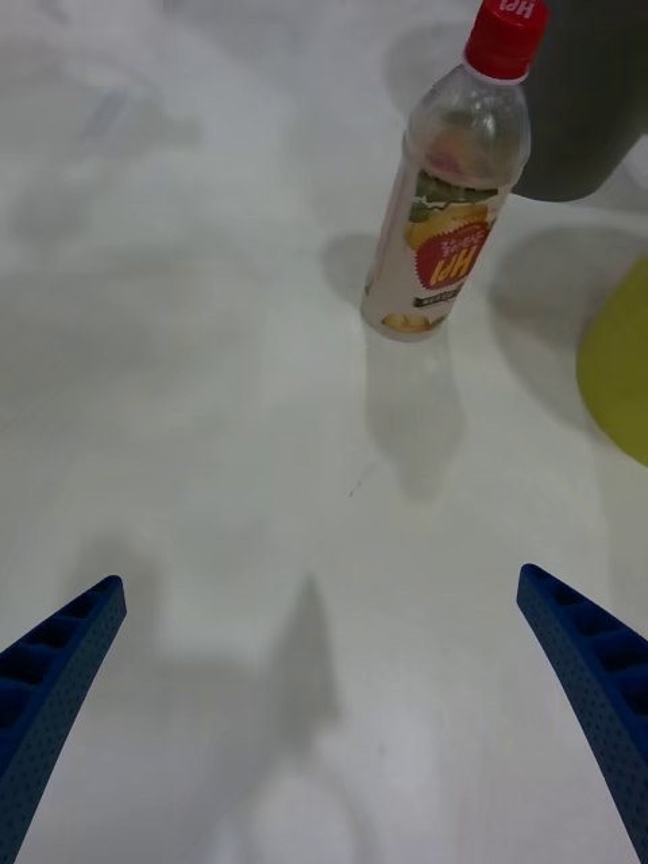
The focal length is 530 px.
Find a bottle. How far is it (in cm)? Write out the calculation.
Pixel: (446, 201)
Opposite edges: (401, 153), (516, 182)
Span in pixels = sqrt((516 - 401)^2 + (182 - 153)^2) = 119 px
Actual span ≈ 6.4 cm
Depth = focal length * actual span / span in pixels = 530 * 6.4 / 119 = 28.5 cm
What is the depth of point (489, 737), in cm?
29.3
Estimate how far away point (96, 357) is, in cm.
36.7
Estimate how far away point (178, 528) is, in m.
0.324
